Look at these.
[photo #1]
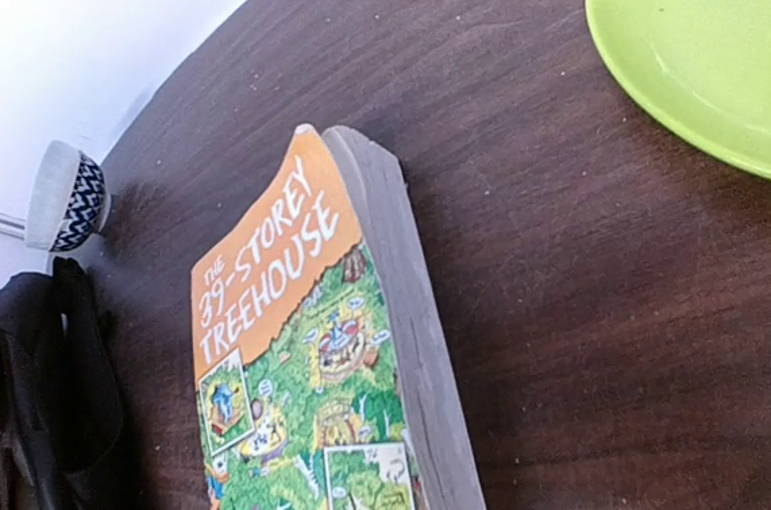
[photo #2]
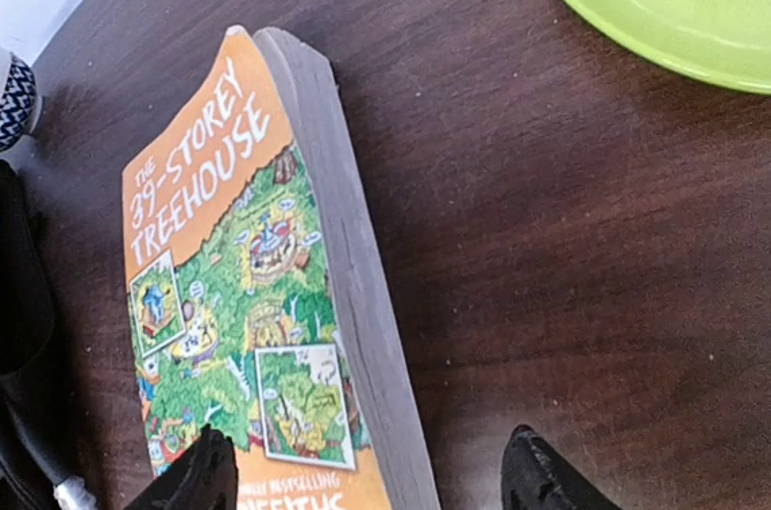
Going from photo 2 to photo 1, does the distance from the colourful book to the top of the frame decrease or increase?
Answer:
increase
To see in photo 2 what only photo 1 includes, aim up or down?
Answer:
up
